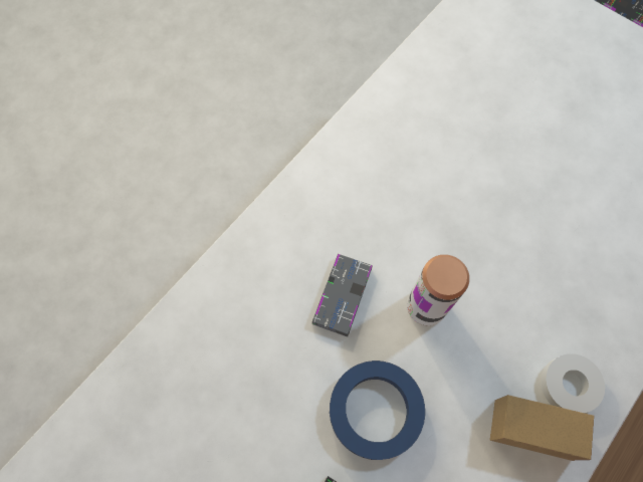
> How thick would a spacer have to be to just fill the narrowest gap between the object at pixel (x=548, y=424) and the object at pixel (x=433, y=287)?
approx. 12 cm
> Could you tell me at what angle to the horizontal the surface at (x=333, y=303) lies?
approx. 0 deg
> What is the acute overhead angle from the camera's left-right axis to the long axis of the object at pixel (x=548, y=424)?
approx. 14 deg
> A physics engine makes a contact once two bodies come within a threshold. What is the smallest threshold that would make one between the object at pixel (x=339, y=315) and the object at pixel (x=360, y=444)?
approx. 4 cm
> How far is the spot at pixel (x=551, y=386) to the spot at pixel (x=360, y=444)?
approx. 25 cm
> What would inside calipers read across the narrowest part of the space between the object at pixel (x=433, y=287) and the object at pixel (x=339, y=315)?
approx. 6 cm
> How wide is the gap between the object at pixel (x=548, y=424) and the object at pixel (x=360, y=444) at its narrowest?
approx. 8 cm
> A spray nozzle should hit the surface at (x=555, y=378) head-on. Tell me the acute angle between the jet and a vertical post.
approx. 0 deg
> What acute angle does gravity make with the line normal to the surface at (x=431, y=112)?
approx. 0 deg
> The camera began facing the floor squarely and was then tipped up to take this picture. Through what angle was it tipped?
approx. 21 deg
